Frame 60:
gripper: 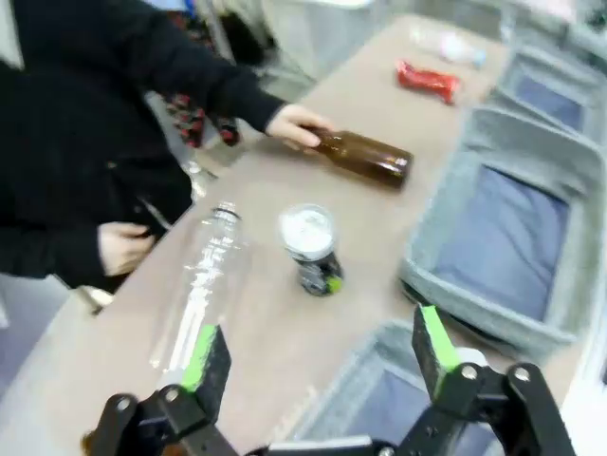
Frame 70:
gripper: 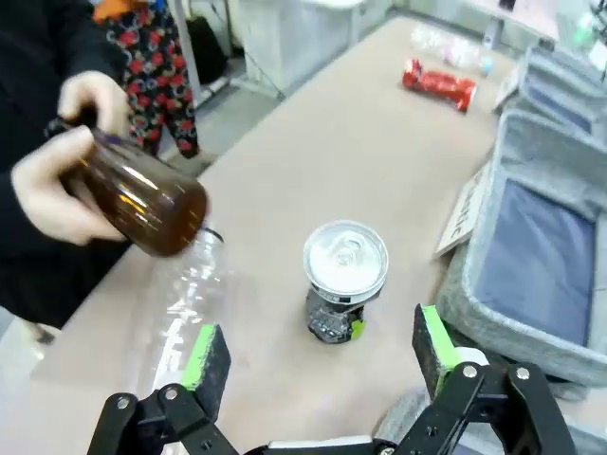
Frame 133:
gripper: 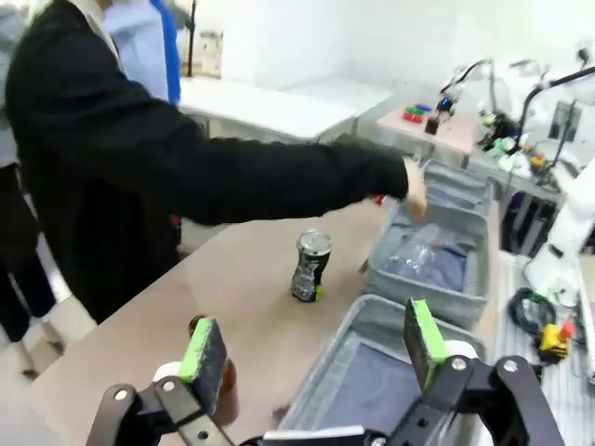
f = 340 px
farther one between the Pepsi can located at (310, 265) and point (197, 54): point (197, 54)
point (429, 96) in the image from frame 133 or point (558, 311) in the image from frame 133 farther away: point (429, 96) in the image from frame 133
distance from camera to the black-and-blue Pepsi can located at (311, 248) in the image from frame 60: 316 mm
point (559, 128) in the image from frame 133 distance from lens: 1948 mm
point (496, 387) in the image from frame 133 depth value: 81 mm
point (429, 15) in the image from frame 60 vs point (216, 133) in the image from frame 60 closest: point (216, 133) in the image from frame 60
